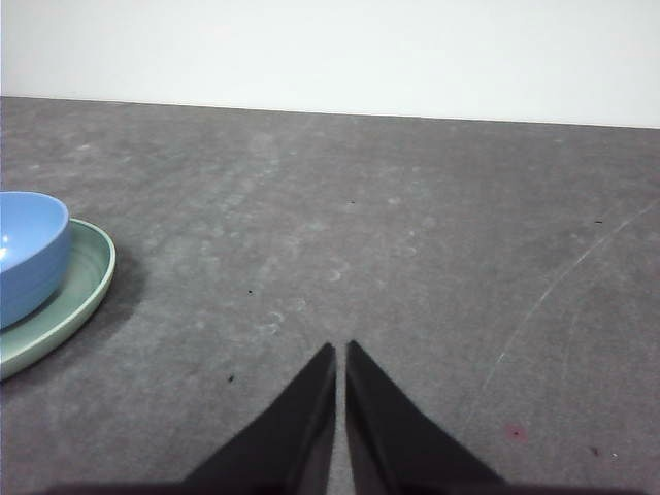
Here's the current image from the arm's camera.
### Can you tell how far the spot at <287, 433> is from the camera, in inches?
3.1 in

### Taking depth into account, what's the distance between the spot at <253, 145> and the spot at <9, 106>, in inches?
18.9 in

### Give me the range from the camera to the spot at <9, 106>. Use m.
0.779 m

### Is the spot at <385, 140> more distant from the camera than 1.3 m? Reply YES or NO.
NO

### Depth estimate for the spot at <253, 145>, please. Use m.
0.611 m

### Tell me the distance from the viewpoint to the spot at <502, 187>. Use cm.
49.4 cm

